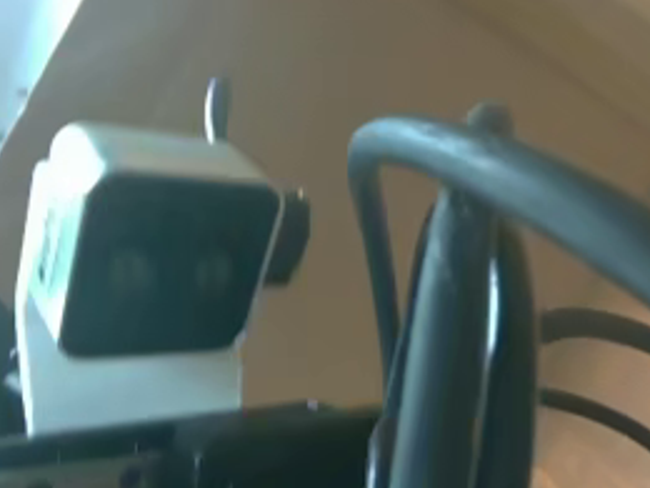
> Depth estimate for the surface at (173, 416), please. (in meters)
I'd estimate 0.188 m.
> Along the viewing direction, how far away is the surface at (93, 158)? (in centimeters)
Depth: 15.5 cm.
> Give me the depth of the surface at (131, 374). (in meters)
I'd say 0.181 m.
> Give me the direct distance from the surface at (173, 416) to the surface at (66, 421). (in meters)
Looks like 0.023 m.
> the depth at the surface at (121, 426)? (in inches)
Roughly 7.1 in.
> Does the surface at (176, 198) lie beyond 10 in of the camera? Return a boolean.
False
